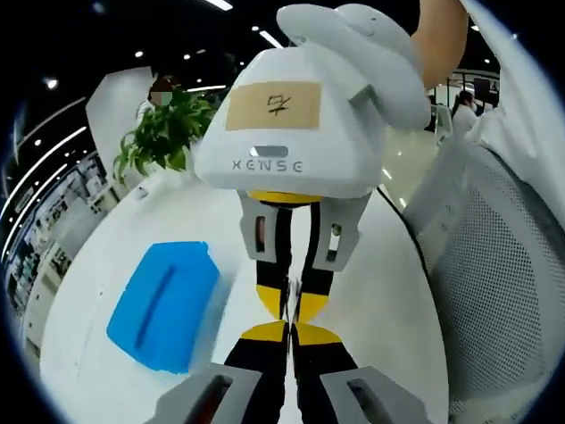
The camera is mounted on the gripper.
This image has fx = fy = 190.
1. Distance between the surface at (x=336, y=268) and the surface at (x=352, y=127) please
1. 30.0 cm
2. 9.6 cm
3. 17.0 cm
2.
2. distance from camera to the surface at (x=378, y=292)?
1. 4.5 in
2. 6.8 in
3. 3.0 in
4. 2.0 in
2.
